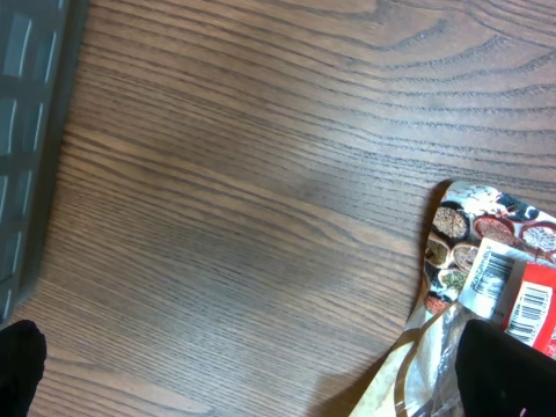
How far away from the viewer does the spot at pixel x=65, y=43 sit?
20.2 cm.
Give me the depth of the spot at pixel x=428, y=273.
23.2 cm.
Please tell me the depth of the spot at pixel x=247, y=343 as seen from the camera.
25.5 cm.
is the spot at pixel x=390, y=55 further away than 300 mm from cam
No.
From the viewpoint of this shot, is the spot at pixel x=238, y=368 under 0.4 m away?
Yes.
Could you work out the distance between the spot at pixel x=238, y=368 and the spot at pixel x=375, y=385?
9.2 cm.
